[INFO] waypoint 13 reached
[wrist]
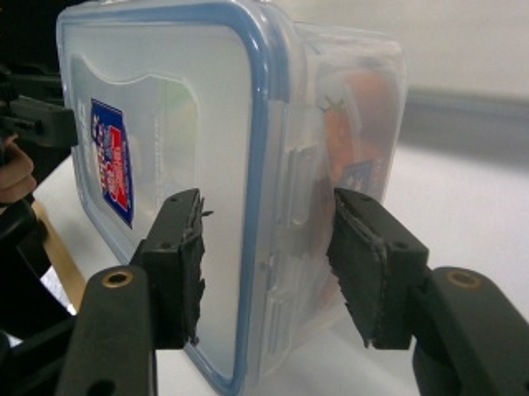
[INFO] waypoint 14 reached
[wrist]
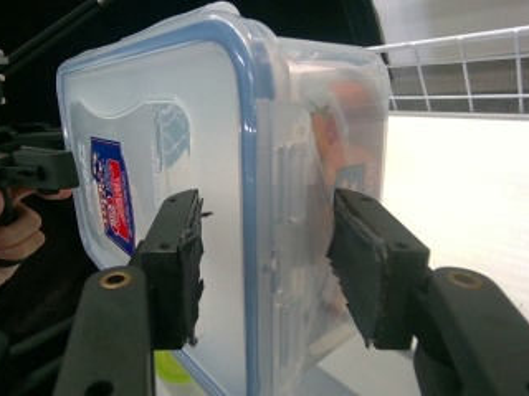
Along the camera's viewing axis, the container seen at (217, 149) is 10.0 centimeters out.
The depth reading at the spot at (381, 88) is 12.7 centimeters.
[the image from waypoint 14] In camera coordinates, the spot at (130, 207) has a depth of 19.4 centimeters.
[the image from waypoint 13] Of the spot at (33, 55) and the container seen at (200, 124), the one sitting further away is the spot at (33, 55).
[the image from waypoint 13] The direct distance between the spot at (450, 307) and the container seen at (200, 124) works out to 8.4 centimeters.
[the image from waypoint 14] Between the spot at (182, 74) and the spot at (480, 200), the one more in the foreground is the spot at (182, 74).
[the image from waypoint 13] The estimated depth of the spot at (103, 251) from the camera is 33.1 centimeters.
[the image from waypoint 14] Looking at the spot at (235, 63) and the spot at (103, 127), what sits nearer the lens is the spot at (235, 63).
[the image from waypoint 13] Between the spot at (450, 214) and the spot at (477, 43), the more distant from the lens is the spot at (477, 43).
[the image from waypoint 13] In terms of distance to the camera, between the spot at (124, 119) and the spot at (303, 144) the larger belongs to the spot at (124, 119).
